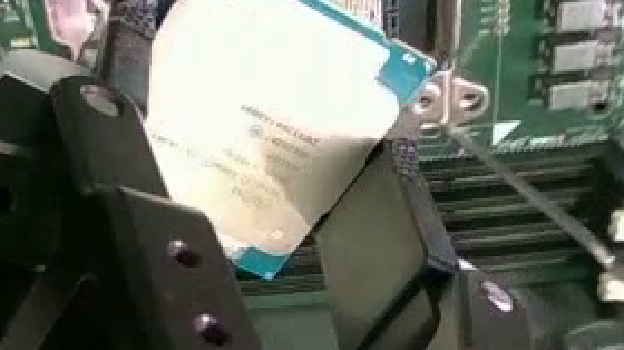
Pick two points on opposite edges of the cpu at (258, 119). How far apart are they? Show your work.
Physical size ≈ 4.1 cm
Edge pixels: (150, 59), (356, 175)
Apparent size = √((356 - 150)² + (175 - 59)²) = 236 px
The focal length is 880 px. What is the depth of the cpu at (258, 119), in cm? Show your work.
Depth = focal length · physical size / apparent size = 880 · 4.1 / 236 = 15.3 cm
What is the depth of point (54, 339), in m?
0.093
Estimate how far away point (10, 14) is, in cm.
20.2
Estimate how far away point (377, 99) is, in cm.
14.8
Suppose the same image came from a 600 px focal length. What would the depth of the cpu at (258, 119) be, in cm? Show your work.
Depth = focal length · physical size / apparent size = 600 · 4.1 / 236 = 10.4 cm
